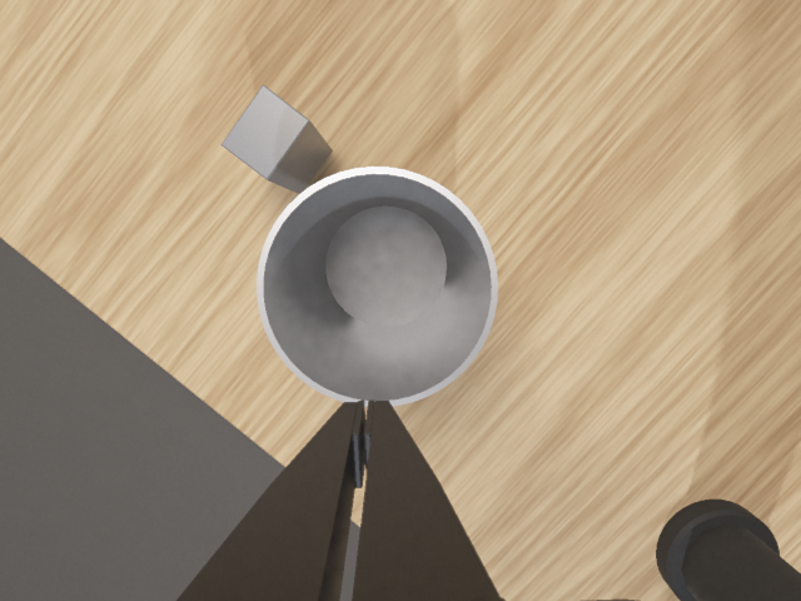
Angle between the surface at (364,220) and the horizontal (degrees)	0
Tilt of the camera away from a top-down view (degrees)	7
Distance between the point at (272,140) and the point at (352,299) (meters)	0.146
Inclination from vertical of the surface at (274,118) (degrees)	90
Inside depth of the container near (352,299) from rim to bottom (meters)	0.173
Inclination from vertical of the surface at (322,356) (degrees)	0
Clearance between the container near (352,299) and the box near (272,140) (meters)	0.032
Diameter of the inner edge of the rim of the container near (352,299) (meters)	0.099
